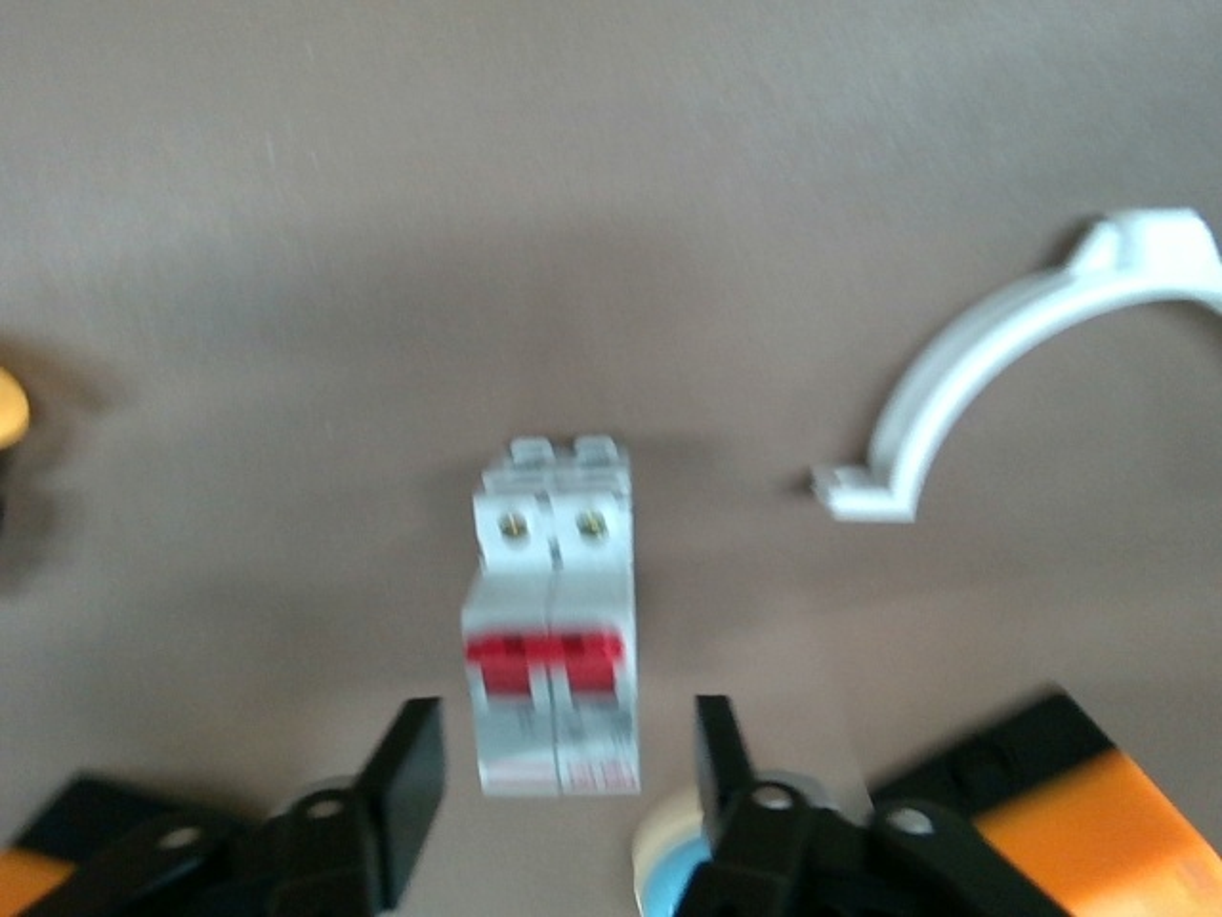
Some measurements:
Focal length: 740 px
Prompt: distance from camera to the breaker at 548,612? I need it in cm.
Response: 15.6

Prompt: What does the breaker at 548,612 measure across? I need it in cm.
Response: 3.6

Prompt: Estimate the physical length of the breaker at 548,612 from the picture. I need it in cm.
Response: 9.1

